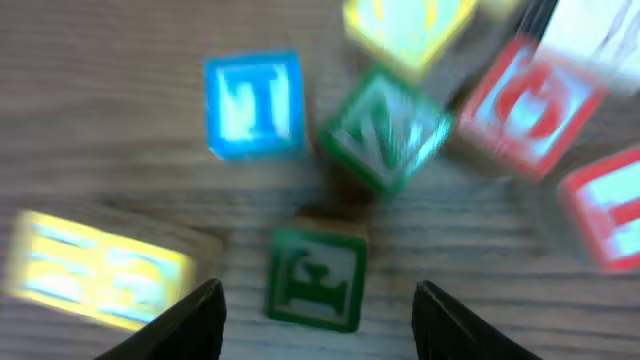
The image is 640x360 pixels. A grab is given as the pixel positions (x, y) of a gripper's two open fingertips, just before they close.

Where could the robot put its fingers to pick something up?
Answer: [[255, 249], [395, 273]]

